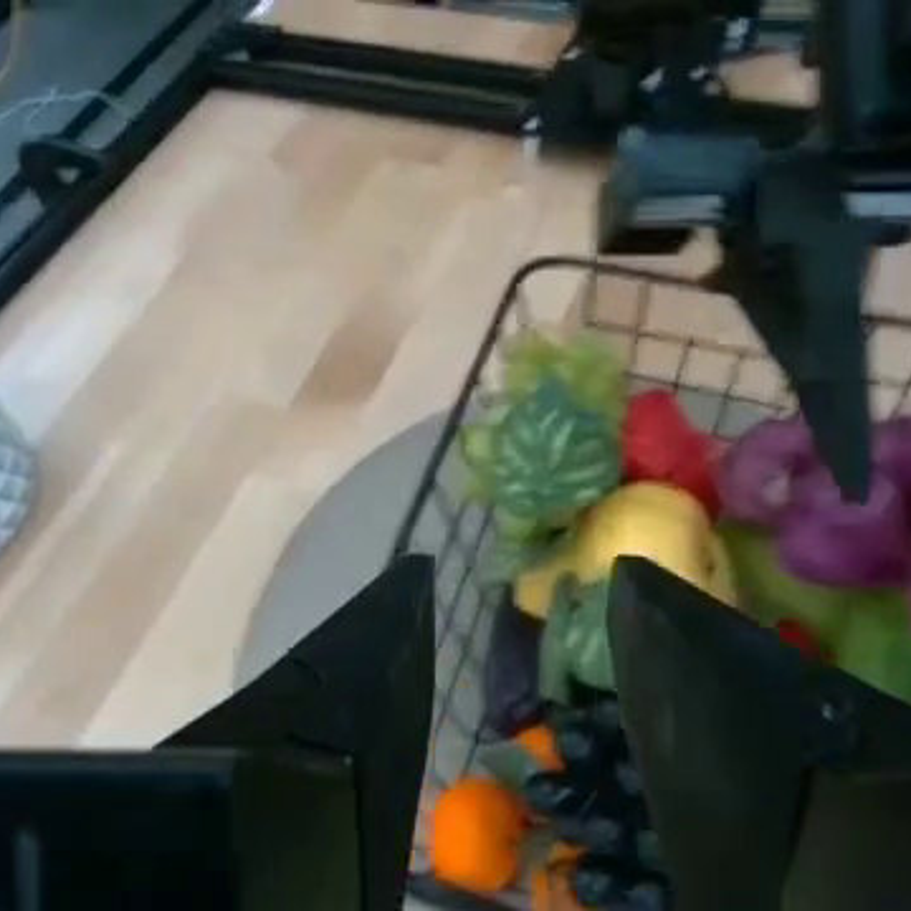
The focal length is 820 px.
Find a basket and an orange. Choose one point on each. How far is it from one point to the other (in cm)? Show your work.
Basket: at (702, 358), depth: about 52.9 cm
Orange: at (477, 818), depth: about 34.2 cm
Offset in the image plane: about 26.5 cm
Depth offset = 52.9 - 34.2 = 18.7 cm
Straight-line distance = sqrt(offset in the image plane^2 + depth offset^2) = sqrt(26.5^2 + 18.7^2) = 32.4 cm
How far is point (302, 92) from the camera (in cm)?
73.3
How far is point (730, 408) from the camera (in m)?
0.500
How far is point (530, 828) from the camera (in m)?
0.347
